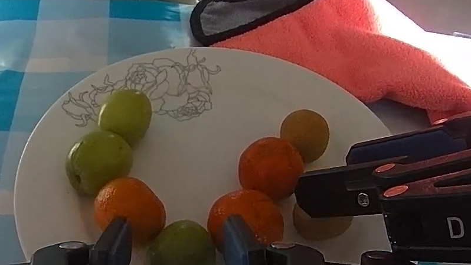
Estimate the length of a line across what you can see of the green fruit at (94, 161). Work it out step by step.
Physical size ~ 3.2 cm
Edge pixels: (68, 178), (126, 142)
Size in the image = sqrt((126 - 68)**2 + (178 - 142)**2) = 68 px
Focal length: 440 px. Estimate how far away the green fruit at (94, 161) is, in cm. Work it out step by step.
Distance = focal length * physical size / size in the image = 440 * 3.2 / 68 = 20.7 cm
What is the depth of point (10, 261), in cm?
18.6
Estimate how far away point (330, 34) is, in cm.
31.0
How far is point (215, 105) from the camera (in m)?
0.263
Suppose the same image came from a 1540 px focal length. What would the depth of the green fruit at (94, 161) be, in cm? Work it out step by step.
Distance = focal length * physical size / size in the image = 1540 * 3.2 / 68 = 72.5 cm
